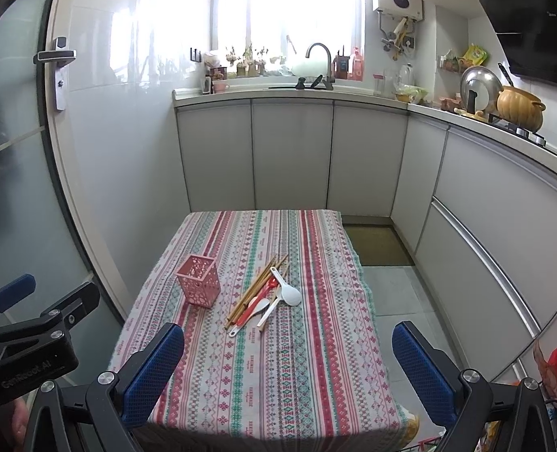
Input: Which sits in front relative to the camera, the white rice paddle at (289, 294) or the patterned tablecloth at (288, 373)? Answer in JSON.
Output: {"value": "patterned tablecloth"}
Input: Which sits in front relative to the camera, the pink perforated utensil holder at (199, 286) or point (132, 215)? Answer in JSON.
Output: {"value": "pink perforated utensil holder at (199, 286)"}
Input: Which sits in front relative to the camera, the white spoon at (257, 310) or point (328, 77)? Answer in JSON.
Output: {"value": "white spoon at (257, 310)"}
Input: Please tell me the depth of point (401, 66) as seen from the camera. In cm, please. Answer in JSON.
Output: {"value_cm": 138.3}
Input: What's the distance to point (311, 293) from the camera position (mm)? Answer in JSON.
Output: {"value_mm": 603}
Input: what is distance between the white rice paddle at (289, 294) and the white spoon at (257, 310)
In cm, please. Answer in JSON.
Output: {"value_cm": 9.2}
